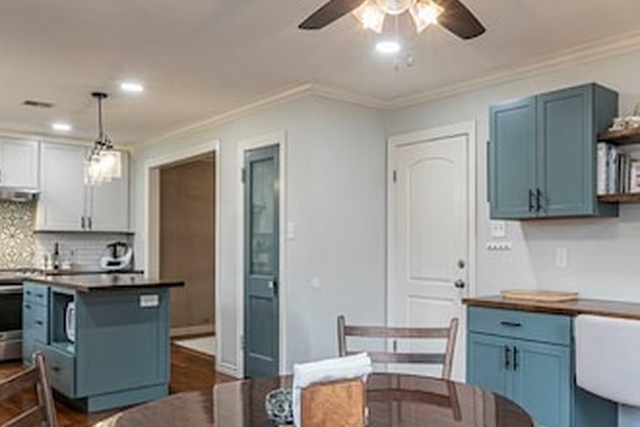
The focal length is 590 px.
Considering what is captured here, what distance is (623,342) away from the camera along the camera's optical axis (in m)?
2.54

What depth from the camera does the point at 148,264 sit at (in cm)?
729

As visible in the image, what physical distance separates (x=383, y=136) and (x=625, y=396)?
310cm

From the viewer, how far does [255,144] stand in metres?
5.33

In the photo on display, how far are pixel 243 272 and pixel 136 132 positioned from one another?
2.54 metres

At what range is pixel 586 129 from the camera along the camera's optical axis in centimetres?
313

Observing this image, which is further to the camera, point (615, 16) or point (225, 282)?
point (225, 282)

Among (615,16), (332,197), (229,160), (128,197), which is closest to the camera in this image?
(615,16)

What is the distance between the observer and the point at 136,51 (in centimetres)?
408

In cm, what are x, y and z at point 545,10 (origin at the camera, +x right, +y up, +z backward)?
(119, 107, -294)

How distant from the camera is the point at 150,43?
3903 mm

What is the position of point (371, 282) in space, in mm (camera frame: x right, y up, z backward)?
(452, -576, -4909)

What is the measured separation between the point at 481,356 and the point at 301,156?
7.05 ft

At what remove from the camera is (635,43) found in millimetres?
3173

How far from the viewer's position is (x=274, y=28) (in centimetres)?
349

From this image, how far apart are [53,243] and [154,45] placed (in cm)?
438

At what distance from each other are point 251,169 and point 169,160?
5.99 feet

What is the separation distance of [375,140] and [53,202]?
410 centimetres

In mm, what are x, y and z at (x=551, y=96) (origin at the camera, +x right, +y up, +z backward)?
(1390, 708, -3333)

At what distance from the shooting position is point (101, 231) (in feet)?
25.0

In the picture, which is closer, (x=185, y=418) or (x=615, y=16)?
(x=185, y=418)

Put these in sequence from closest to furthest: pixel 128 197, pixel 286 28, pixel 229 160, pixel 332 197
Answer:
1. pixel 286 28
2. pixel 332 197
3. pixel 229 160
4. pixel 128 197

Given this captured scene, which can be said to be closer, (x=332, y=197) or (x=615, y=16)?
(x=615, y=16)
